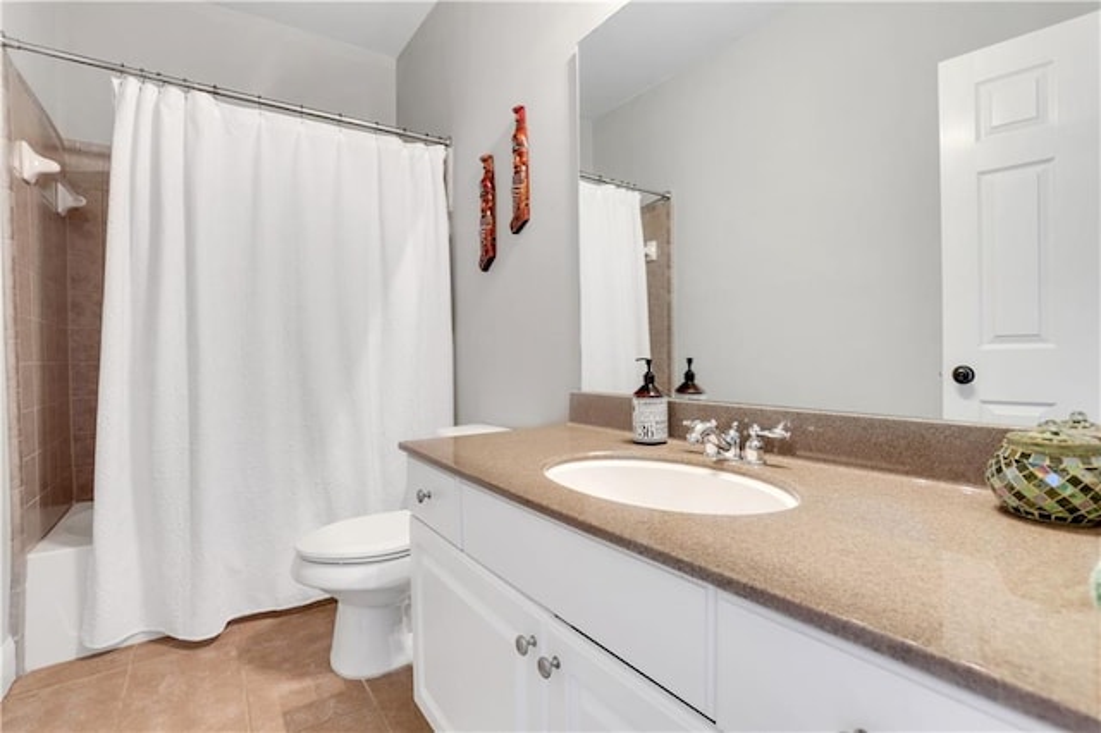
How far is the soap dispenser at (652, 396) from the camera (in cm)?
129.5
